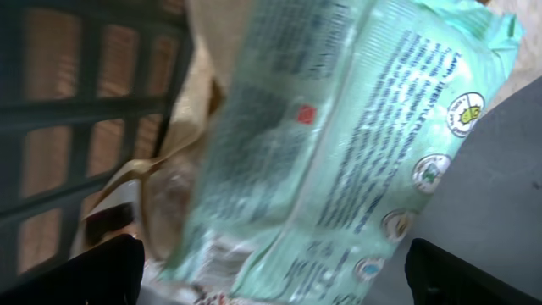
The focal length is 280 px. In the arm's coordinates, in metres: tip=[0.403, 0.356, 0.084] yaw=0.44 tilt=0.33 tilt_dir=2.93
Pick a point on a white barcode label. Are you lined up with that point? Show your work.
White barcode label: pixel (226, 252)
Going straight down, the gripper lands at: (269, 250)
Gap right in the image ≈ -0.012 m
Gap up in the image ≈ 0.002 m
Image right, in the arm's axes = (cos(yaw), sin(yaw)) = (cos(0.44), sin(0.44)) = (0.905, 0.426)
Image up, in the arm's axes = (-sin(yaw), cos(yaw)) = (-0.426, 0.905)
Move = gap right * image right + gap up * image up = -0.012 * (0.905, 0.426) + 0.002 * (-0.426, 0.905) = (-0.012, -0.003) m
Target = tip + move = (0.403, 0.356) + (-0.012, -0.003) = (0.391, 0.353) m
Length of the move = sqrt((-0.012)^2 + (-0.003)^2) = 0.012 m
Lined up (within 0.02 m)? 0.012 < 0.02, so yes
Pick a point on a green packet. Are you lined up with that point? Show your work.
Green packet: pixel (369, 80)
Going straight down, the gripper lands at: (269, 250)
Gap right in the image ≈ 0.027 m
Gap up in the image ≈ 0.058 m
Image right, in the arm's axes = (cos(yaw), sin(yaw)) = (cos(0.44), sin(0.44)) = (0.905, 0.426)
Image up, in the arm's axes = (-sin(yaw), cos(yaw)) = (-0.426, 0.905)
Move = gap right * image right + gap up * image up = 0.027 * (0.905, 0.426) + 0.058 * (-0.426, 0.905) = (0.000, 0.064) m
Target = tip + move = (0.403, 0.356) + (0.000, 0.064) = (0.403, 0.420) m
Length of the move = sqrt(0.000^2 + 0.064^2) = 0.064 m
Lined up (within 0.02 m)? 0.064 >= 0.02, so no
